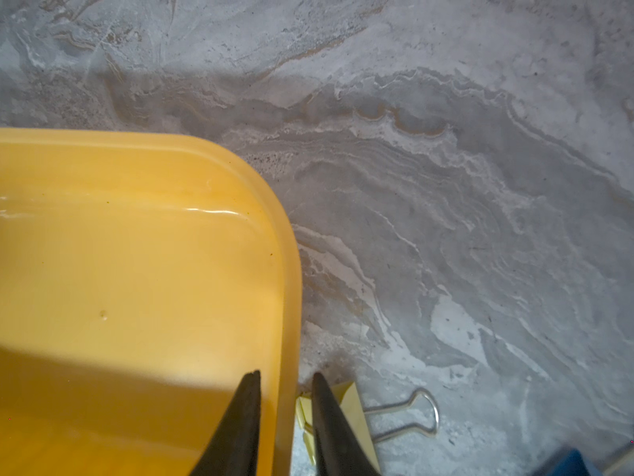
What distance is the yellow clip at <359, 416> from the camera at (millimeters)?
About 145 mm from the camera.
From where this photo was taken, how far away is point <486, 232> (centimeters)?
It's 15.4 cm away.
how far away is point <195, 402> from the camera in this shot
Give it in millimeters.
Approximately 145 mm.
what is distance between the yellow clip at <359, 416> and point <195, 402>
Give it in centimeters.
About 9.1 cm apart.
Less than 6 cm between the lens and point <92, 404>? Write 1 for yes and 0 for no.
0
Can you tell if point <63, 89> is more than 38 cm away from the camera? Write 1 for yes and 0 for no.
0
